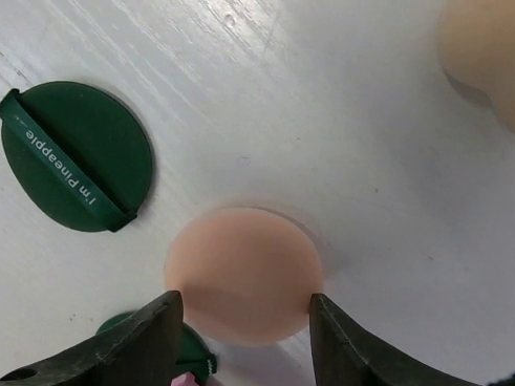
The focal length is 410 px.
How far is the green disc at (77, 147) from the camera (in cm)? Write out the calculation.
Actual size ≈ 5.1 cm
Edge pixels: (65, 82), (93, 231)
Size in pixels = √((93 − 65)² + (231 − 82)²) = 152 px
Distance from the camera = focal length × actual size ÷ size in pixels = 410 × 5.1 ÷ 152 = 13.8 cm
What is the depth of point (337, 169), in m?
0.137
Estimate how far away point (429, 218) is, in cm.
14.1
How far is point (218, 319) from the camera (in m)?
0.155
